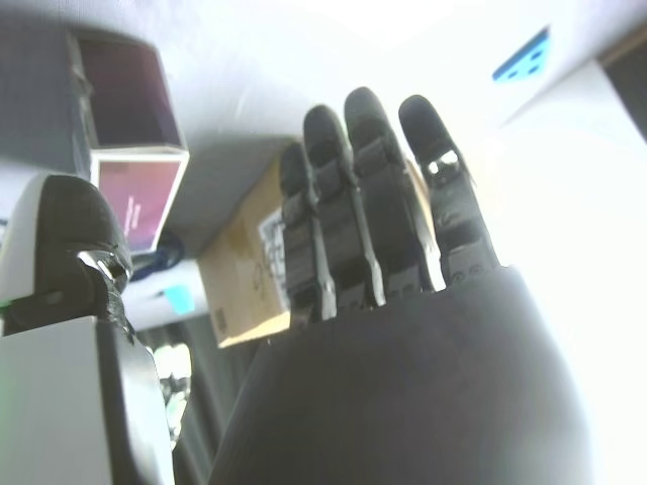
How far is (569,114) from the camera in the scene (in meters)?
0.366

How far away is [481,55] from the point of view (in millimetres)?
263

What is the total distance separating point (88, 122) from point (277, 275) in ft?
0.646

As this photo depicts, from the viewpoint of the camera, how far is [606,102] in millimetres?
343

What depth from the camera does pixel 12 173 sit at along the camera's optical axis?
202 mm

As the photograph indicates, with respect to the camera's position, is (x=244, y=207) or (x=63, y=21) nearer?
(x=63, y=21)

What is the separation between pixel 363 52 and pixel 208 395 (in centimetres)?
88.0

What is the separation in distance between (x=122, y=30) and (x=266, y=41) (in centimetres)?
6.8

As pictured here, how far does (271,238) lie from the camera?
307mm

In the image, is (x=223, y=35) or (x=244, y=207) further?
(x=244, y=207)

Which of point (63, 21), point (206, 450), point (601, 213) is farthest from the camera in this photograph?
point (206, 450)

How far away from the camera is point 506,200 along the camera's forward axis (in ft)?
1.460

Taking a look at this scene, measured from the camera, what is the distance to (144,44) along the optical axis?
154 mm

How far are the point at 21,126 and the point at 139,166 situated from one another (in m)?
0.097

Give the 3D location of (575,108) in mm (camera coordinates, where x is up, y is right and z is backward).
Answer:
(164, 252, -361)

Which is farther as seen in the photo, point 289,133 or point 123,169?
point 289,133

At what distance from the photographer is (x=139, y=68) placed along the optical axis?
14.7cm

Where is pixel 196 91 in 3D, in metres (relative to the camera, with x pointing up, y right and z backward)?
(0.097, -0.087, -0.193)

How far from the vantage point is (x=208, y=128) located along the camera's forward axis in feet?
0.745

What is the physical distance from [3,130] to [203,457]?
836mm

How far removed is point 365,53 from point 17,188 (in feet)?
0.808

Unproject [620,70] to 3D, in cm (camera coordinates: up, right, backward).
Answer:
(19.5, 28.4, -33.7)

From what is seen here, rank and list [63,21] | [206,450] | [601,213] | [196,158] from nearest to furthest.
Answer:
1. [63,21]
2. [196,158]
3. [601,213]
4. [206,450]
